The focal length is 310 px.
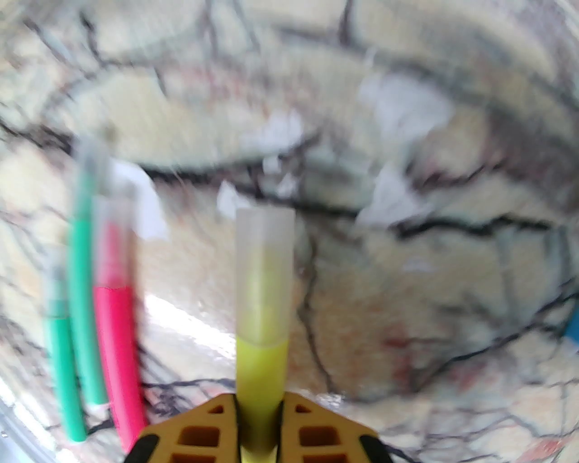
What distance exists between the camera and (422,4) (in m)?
0.086

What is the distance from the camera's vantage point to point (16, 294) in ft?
0.469

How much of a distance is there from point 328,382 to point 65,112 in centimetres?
18.0

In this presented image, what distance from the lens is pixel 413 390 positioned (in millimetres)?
98

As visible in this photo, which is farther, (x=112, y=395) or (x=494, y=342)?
(x=112, y=395)

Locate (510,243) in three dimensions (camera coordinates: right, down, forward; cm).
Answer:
(9.9, 0.4, 8.7)

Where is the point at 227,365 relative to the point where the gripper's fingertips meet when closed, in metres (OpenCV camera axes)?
(-0.016, 0.004, 0.023)

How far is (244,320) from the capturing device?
3.05 inches

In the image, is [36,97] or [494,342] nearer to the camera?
[494,342]

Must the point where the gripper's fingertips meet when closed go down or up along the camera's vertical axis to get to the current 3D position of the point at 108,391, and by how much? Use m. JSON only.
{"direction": "down", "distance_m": 0.027}

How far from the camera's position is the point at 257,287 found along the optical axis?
0.075m

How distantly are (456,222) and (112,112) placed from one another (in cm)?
15.0

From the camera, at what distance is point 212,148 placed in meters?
0.109

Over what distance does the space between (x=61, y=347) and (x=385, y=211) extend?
0.532 feet

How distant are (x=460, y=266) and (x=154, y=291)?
12.0 centimetres

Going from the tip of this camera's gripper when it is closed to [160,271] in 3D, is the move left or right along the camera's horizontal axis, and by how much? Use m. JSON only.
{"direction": "left", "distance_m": 0.042}

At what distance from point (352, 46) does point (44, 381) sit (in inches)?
10.05

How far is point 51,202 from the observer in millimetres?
130

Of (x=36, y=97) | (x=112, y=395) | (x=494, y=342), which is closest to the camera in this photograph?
(x=494, y=342)

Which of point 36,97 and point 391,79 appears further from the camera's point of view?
point 36,97

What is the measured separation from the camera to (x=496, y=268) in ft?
0.291

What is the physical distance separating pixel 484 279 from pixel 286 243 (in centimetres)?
8.2

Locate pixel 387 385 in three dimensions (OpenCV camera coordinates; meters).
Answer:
(0.050, 0.060, 0.100)

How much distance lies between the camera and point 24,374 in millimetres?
151

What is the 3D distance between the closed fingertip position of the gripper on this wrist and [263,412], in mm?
13

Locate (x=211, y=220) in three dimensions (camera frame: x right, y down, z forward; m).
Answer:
(-0.018, -0.005, 0.111)

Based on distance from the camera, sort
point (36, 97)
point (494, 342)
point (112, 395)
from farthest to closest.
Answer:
point (36, 97)
point (112, 395)
point (494, 342)
